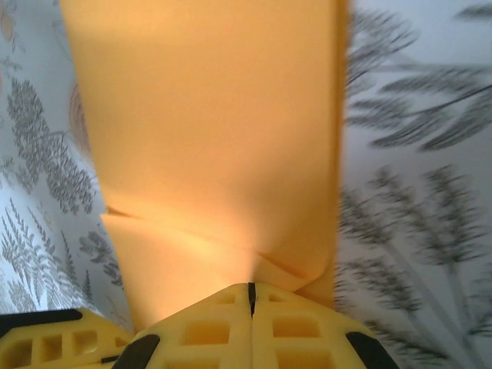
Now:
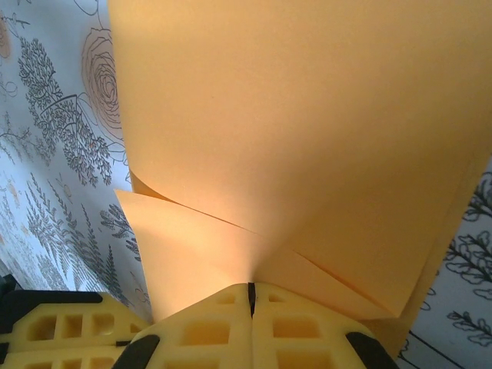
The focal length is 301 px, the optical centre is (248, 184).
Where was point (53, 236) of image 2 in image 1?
[28, 261]
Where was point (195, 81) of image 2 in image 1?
[169, 131]
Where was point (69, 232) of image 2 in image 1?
[46, 257]
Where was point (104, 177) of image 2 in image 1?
[85, 206]
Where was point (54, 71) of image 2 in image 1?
[42, 110]
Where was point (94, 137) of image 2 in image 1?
[77, 170]
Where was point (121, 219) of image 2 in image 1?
[99, 245]
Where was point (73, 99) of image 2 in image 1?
[59, 136]
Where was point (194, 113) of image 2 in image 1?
[168, 156]
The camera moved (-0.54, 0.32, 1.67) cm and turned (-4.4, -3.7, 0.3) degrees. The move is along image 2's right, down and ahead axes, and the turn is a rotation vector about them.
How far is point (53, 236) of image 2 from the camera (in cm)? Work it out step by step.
Match in image 1: (28, 261)
Lens distortion: small
With the camera's turn undone = (28, 261) rotated by (4.4, 3.7, -0.3) degrees = (60, 235)
Parallax in x = 60 - 53 = 7 px, too small to triangulate
Depth by eye ≈ 22.1 cm
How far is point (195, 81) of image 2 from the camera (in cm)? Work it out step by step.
Match in image 1: (169, 131)
Lens distortion: small
With the camera's turn undone = (169, 131) rotated by (4.4, 3.7, -0.3) degrees = (188, 108)
Parallax in y = 108 - 81 = 27 px
Pixels from centre = 108 - 184 = -76 px
Depth = (focal length * move down - pixels from centre * move ahead) / parallax = (301 * 0.32 - (-76) * 1.67) / 27 = (96.32 - (-126.92)) / 27 = 223.24 / 27 = 8.3 cm
